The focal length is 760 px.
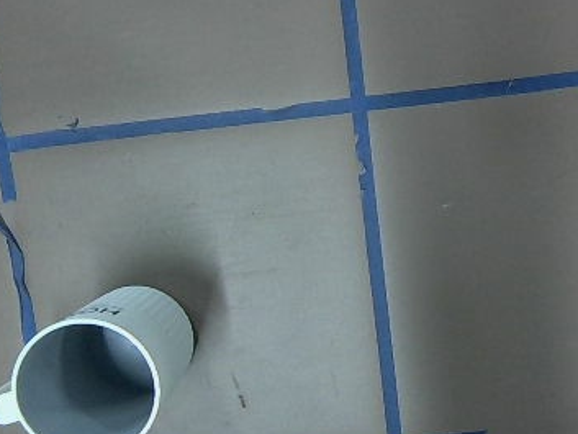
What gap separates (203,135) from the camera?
1.683 feet

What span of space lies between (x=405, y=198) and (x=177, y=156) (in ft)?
0.507

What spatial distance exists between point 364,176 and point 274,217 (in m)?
0.067

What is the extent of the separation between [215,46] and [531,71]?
20.8cm

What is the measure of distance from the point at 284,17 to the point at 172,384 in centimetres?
24.2

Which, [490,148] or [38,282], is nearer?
[490,148]

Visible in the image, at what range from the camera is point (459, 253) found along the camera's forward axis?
0.506m

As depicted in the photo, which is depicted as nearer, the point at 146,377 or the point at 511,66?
the point at 511,66

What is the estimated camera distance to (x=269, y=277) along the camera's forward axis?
523 millimetres

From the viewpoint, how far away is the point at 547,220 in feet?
1.626

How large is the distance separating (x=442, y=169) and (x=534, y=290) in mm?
104

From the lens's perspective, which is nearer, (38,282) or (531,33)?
(531,33)

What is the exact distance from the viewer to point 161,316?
489mm

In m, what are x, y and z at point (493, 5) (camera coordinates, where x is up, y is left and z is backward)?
(0.138, -0.133, -0.480)

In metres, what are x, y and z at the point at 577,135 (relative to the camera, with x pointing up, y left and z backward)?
(0.054, -0.191, -0.485)

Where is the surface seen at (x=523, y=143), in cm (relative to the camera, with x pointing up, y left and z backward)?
(4.9, -15.5, -49.0)

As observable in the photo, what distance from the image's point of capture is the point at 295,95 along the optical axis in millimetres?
502

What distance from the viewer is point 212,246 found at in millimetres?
524

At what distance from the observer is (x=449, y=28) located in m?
0.485

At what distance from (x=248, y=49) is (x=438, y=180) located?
0.500ft

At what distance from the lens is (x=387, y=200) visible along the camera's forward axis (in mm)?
506
